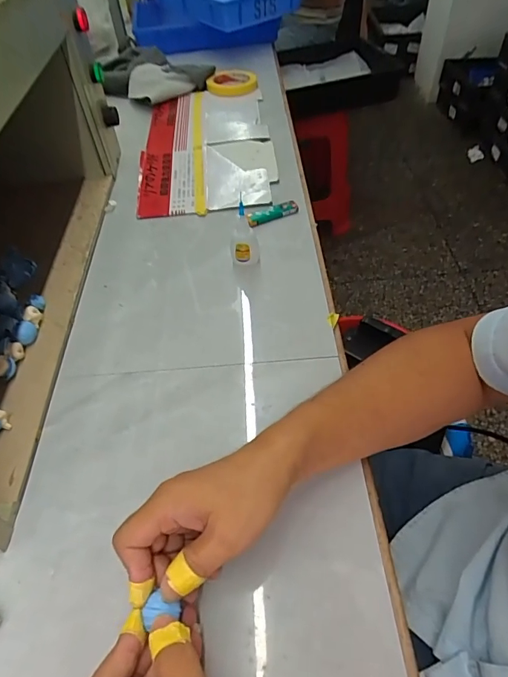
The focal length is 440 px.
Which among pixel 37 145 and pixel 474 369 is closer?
pixel 474 369

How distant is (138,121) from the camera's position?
895 millimetres

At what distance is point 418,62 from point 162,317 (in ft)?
7.919

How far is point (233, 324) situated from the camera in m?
0.508

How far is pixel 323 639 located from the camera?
320 millimetres

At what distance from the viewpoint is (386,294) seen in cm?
149.9

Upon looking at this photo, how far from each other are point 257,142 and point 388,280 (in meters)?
0.914

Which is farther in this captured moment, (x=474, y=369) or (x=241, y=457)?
(x=474, y=369)

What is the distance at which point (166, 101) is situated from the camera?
2.918ft

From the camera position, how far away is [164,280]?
0.564 meters

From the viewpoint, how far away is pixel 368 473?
0.399 m

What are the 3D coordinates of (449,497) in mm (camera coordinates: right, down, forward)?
(237, 193, 532)

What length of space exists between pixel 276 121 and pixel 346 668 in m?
0.815

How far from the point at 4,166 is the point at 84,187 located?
4.84 inches

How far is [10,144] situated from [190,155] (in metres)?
0.272

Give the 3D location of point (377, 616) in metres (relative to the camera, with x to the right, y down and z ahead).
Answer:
(0.092, 0.207, 0.327)

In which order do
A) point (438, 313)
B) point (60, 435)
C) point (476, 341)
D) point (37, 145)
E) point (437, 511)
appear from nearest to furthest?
point (476, 341)
point (60, 435)
point (437, 511)
point (37, 145)
point (438, 313)

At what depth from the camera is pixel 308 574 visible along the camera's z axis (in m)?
0.345

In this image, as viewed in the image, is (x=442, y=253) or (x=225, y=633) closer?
(x=225, y=633)

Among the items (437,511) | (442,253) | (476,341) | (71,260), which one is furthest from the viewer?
(442,253)

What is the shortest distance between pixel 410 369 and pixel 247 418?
16.0 cm

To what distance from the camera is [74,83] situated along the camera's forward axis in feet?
1.987

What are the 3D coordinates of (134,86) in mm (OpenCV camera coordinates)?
(-244, -514, 896)
